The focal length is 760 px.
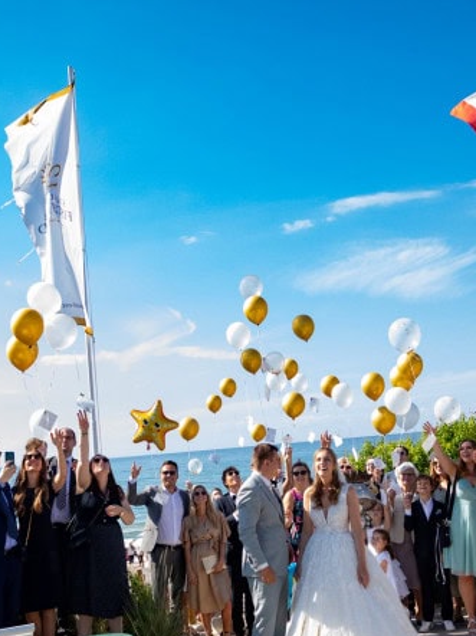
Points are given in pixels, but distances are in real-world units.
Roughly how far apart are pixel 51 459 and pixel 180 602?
1942 millimetres

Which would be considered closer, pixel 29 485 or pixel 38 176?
pixel 29 485

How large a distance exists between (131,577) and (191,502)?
3.54 ft

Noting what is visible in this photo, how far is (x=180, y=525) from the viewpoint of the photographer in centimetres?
798

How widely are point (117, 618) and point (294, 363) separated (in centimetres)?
994

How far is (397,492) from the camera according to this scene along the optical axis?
808 cm

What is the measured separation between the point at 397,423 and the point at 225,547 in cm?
579

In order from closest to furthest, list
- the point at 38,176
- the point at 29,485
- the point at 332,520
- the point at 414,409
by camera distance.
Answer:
the point at 332,520
the point at 29,485
the point at 38,176
the point at 414,409

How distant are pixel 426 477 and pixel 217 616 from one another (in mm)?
2799

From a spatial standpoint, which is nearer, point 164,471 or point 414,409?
point 164,471

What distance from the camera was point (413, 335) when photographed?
12.0 m

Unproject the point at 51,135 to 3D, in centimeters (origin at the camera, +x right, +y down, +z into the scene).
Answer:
(-259, -251, 1067)

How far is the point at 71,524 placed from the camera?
23.4ft

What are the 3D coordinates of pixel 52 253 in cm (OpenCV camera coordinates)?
(-244, -84, 1005)

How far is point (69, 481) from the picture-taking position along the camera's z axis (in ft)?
24.3

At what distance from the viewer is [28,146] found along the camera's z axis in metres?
10.7

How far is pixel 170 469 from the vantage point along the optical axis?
8.15 meters

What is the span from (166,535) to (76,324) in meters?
3.11

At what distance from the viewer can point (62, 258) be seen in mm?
10108

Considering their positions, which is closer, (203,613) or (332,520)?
(332,520)

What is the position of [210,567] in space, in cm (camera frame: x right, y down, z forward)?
(-28, 253, 763)

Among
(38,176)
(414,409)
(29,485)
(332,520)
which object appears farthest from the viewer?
(414,409)

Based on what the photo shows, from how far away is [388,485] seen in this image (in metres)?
8.45
